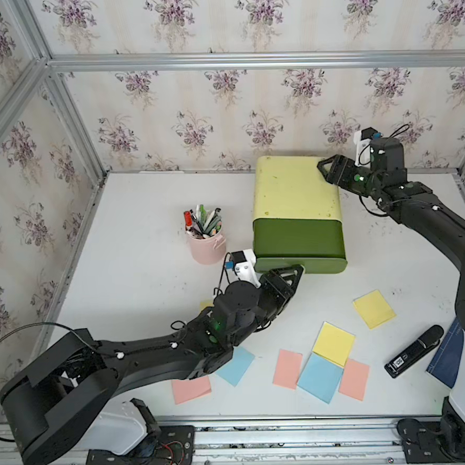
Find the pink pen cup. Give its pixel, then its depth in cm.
(210, 250), 96.2 cm
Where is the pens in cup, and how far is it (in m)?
(199, 222), 0.981 m
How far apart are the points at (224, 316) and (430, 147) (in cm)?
92.5
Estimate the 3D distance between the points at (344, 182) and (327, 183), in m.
0.042
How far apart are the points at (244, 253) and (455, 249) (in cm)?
38.8
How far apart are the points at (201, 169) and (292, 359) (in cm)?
66.8
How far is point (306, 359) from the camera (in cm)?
85.2
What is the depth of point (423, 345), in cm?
82.8
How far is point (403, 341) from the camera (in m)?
0.887
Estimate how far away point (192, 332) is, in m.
0.627
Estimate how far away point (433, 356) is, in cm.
86.2
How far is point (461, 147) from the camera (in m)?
1.223
